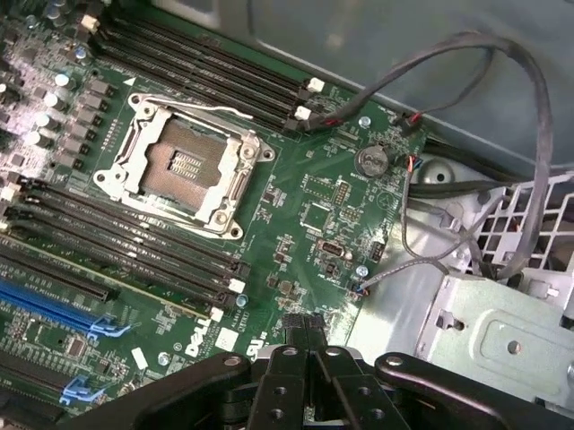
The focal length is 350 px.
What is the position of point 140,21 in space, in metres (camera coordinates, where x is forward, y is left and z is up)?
(0.232, 0.097, 0.132)

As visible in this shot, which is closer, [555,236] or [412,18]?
[412,18]

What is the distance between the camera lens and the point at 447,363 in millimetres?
157

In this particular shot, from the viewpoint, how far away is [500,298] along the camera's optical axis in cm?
15.9

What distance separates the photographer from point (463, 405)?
8.4 centimetres

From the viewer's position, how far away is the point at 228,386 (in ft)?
0.309

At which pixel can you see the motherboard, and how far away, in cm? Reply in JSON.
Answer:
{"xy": [305, 216], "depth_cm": 23.7}

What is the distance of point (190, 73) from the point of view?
231 mm

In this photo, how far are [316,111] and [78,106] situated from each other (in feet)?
0.515

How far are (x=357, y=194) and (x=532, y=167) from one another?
0.127 metres

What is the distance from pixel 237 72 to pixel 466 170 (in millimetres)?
182

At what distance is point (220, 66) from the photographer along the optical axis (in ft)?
0.767

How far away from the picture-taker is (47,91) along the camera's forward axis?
0.753 ft

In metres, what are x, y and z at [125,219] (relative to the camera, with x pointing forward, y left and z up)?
(0.228, 0.104, 0.000)

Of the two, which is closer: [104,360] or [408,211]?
[104,360]

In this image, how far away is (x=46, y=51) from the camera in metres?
0.231

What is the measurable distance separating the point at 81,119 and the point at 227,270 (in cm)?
13.6

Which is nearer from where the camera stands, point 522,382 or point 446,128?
point 522,382
